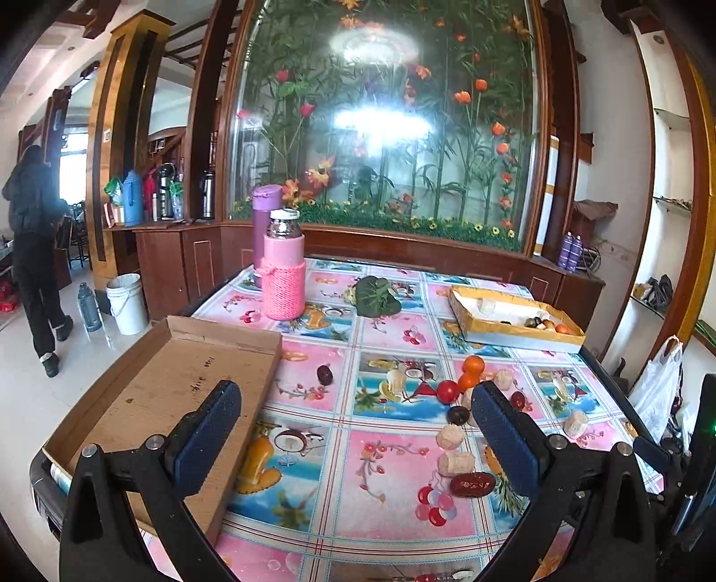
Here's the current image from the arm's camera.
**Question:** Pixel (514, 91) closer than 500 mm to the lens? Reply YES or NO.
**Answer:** NO

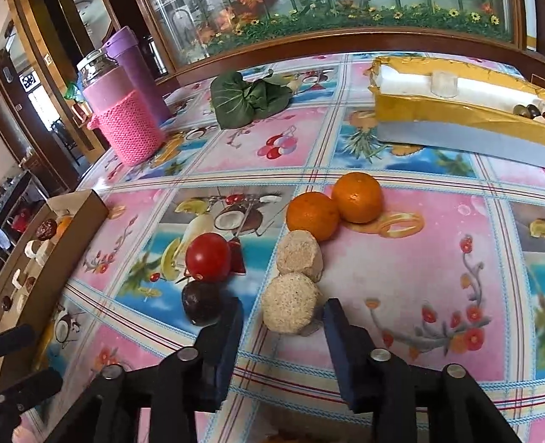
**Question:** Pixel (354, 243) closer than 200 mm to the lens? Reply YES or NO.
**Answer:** YES

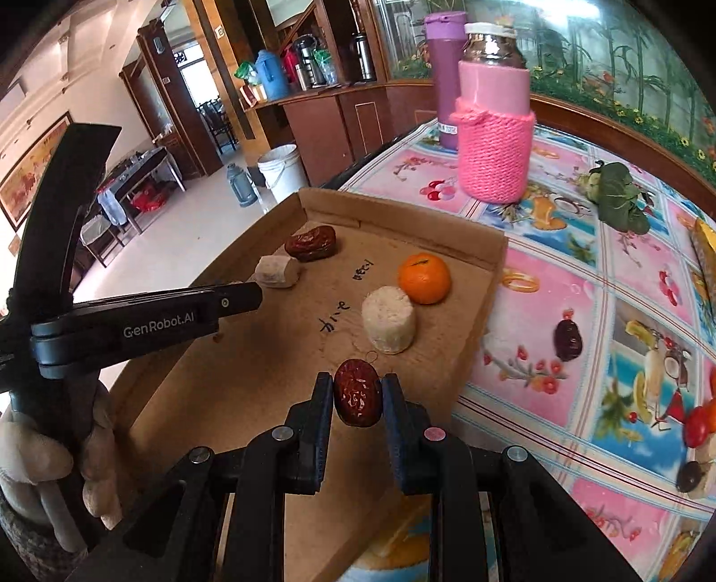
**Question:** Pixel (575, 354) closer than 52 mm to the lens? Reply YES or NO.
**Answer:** NO

